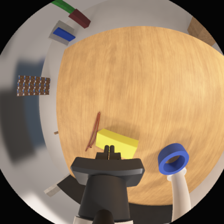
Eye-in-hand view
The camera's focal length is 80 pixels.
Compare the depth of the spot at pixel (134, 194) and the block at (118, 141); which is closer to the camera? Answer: block at (118, 141)
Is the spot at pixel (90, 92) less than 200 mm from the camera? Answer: no
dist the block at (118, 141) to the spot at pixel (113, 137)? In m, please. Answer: 0.024
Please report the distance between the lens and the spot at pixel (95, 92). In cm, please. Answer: 27.1
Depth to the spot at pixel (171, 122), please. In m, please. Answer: 0.183
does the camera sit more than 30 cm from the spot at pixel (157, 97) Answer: no
